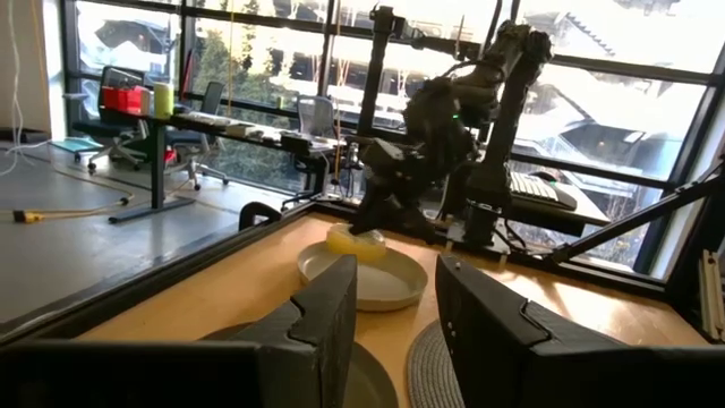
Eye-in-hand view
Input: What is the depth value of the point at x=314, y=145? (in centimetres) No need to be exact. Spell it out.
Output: Two hundred twenty-eight centimetres.
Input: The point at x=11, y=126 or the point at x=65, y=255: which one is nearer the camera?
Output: The point at x=65, y=255.
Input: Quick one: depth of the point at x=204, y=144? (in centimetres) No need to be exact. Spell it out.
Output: Three hundred seventy-nine centimetres.
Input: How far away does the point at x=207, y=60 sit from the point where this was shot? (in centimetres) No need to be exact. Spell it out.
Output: Three hundred thirty-nine centimetres.
